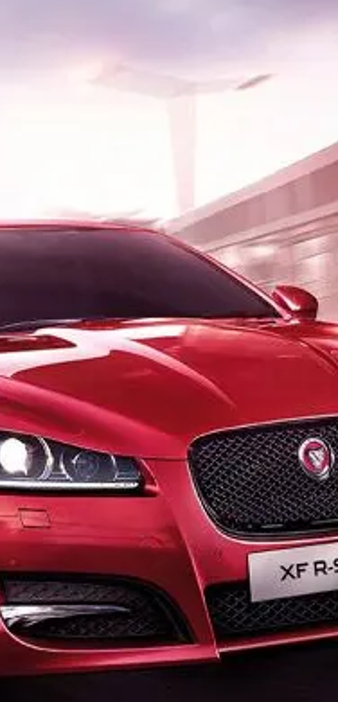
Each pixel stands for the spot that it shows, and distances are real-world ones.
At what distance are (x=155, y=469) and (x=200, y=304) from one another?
7.35 ft

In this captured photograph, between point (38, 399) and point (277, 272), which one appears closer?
point (38, 399)

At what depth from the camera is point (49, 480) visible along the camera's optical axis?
560 centimetres

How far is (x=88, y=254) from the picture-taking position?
310 inches

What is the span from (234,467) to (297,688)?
2.43ft

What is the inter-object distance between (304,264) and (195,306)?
14445 millimetres

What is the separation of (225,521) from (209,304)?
2.25 metres

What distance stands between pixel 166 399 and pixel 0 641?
76cm

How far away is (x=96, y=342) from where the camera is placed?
6.41 meters

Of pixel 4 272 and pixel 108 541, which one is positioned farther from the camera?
pixel 4 272

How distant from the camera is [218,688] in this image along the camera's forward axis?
6082 mm

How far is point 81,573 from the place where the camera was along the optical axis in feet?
18.2

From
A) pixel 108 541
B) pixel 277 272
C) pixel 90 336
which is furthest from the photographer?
pixel 277 272

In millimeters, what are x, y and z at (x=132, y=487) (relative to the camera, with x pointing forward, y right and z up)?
(5538, -93, -344)

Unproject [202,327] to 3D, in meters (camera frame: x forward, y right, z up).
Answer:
(6.79, 0.10, 0.07)

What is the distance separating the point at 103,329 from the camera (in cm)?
675

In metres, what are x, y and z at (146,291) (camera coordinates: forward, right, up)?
(7.76, -0.08, 0.21)

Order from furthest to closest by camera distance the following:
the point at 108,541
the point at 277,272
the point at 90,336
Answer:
the point at 277,272
the point at 90,336
the point at 108,541

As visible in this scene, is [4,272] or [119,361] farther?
[4,272]

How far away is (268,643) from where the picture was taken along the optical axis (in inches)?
219

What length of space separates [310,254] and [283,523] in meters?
16.2

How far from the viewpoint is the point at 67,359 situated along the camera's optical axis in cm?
613

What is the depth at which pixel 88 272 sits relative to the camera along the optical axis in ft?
25.5
